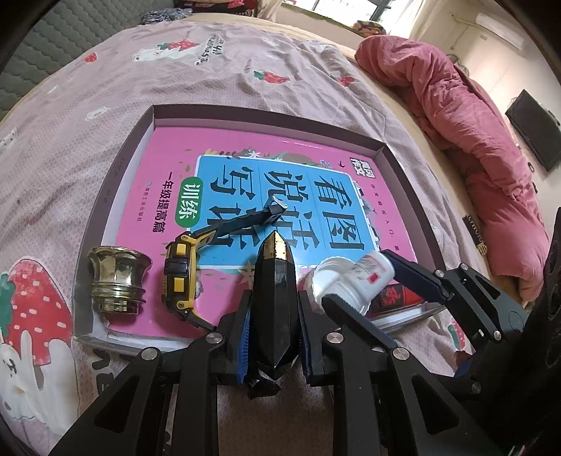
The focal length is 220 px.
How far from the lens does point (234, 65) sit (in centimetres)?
31.1

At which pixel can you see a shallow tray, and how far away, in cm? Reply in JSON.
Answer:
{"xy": [398, 177], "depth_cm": 24.0}

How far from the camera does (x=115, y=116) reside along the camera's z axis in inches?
7.14

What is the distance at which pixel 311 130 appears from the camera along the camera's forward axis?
0.236 metres

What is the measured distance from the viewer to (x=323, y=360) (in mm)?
72

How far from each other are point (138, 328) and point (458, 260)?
406mm

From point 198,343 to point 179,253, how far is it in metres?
0.047

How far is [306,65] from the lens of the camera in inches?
16.80

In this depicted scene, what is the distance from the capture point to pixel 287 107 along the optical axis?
28.9cm

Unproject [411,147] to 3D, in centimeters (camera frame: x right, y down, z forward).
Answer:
(26.4, -18.2, 33.7)

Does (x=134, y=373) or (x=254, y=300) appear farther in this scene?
(x=254, y=300)

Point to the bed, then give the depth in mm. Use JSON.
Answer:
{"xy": [175, 77], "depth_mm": 250}

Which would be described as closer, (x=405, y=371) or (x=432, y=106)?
(x=405, y=371)

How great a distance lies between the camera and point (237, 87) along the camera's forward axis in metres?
0.278

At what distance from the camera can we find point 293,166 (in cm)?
21.7

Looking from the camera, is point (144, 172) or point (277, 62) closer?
point (144, 172)

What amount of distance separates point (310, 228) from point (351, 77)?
51.5cm

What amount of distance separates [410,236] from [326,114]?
0.248 meters

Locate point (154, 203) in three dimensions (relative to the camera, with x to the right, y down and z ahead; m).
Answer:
(-0.099, -0.030, 0.153)
